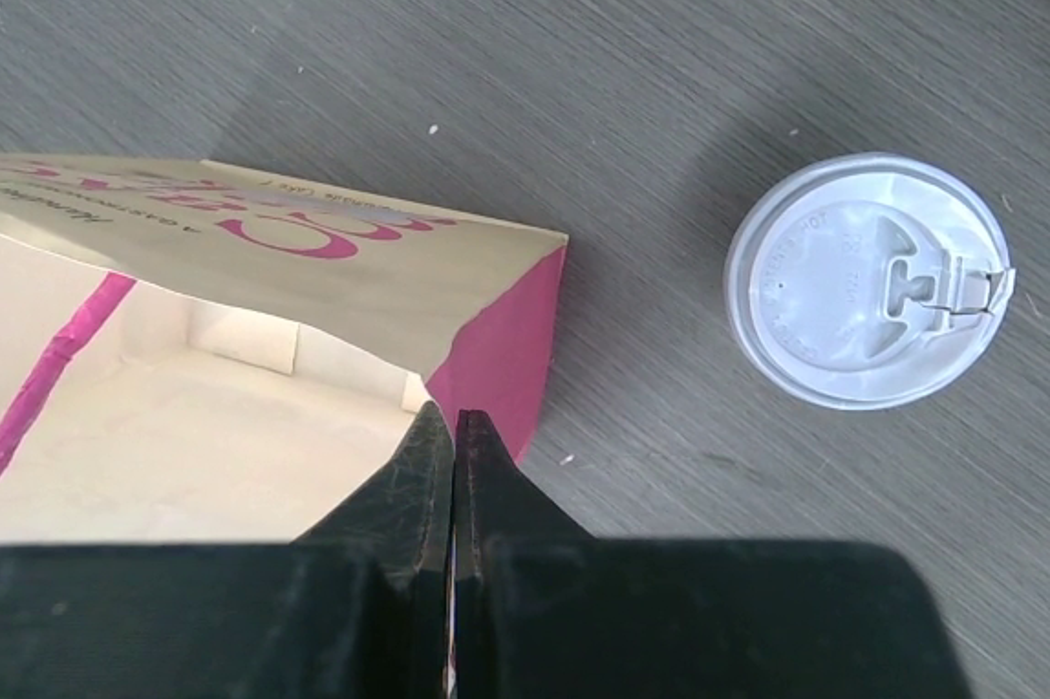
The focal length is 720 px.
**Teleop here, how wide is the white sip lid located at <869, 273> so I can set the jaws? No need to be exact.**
The white sip lid located at <869, 273> has a width of 3 inches.

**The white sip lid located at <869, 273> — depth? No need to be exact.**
The image puts the white sip lid located at <869, 273> at a depth of 10 inches.

